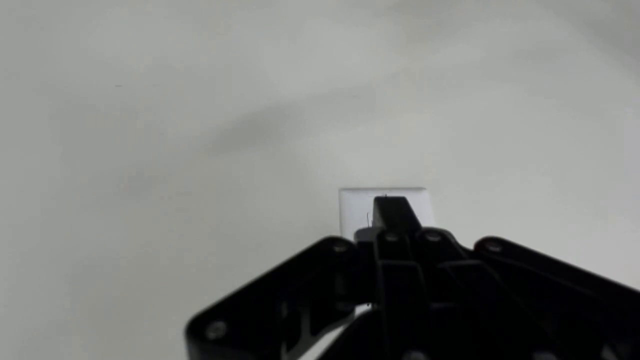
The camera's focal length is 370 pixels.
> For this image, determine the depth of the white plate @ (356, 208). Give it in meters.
0.305 m, roughly.
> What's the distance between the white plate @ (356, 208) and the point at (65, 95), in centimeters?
It comes to 32.2 cm.
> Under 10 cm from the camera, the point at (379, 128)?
no
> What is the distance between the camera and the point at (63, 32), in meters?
Maybe 0.422 m.
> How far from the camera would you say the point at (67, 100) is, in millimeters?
376 mm, roughly.
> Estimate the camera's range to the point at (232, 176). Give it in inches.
Close to 13.1 in.
